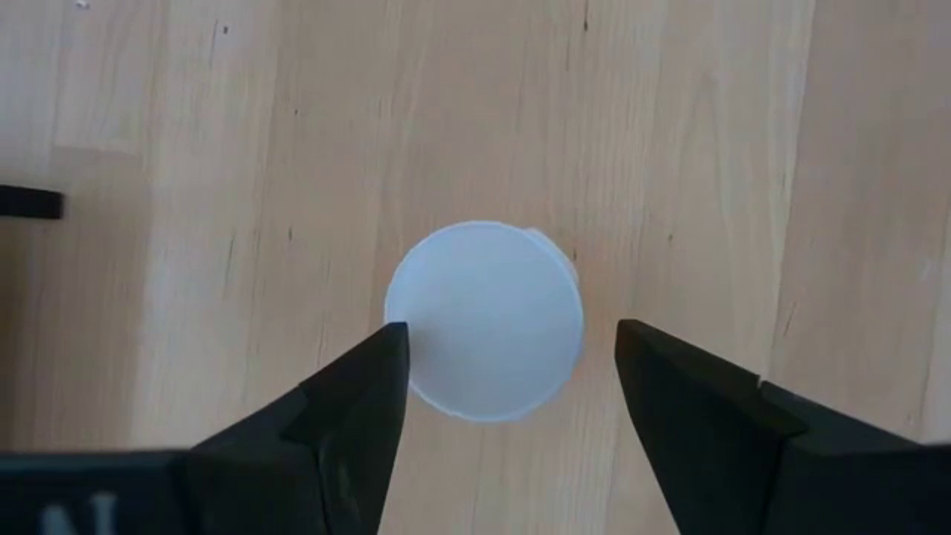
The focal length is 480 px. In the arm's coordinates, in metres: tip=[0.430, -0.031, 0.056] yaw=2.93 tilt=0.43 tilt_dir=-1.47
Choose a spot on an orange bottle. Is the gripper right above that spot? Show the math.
Orange bottle: pixel (486, 321)
Spot straight below the gripper: (522, 348)
Error right in the image ≈ -0.008 m
Error up in the image ≈ 0.007 m
Image right, in the arm's axes = (cos(yaw), sin(yaw)) = (cos(2.93), sin(2.93)) = (-0.978, 0.210)
Image up, in the arm's axes = (-sin(yaw), cos(yaw)) = (-0.210, -0.978)
Move = error right × image right + error up × image up = -0.008 × (-0.978, 0.210) + 0.007 × (-0.210, -0.978) = (0.006, -0.009) m
Goal = tip + move = (0.430, -0.031) + (0.006, -0.009) = (0.436, -0.040) m
Distance to move = √(0.006² + (-0.009)²) = 0.011 m
Lined up (within 0.02 m)? 0.011 < 0.02, so yes
